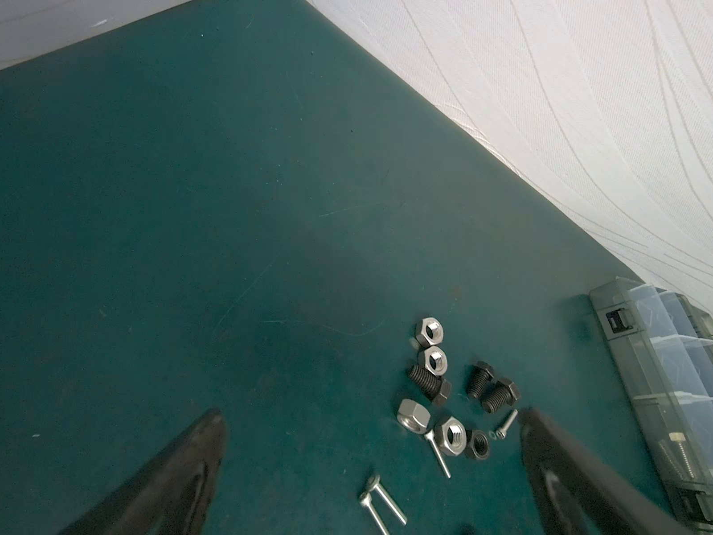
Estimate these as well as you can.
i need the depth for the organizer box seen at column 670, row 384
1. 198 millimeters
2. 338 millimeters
2. 338 millimeters
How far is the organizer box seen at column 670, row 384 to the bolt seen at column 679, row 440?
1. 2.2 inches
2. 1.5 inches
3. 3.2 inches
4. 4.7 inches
1. 2.2 inches
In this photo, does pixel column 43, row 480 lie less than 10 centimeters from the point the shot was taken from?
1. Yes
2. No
2. No
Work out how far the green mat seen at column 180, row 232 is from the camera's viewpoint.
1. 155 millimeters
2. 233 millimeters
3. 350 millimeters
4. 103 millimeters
2. 233 millimeters
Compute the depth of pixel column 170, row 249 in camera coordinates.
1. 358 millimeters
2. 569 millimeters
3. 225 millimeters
3. 225 millimeters
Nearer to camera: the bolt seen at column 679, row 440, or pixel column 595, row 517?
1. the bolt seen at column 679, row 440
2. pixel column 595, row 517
2. pixel column 595, row 517
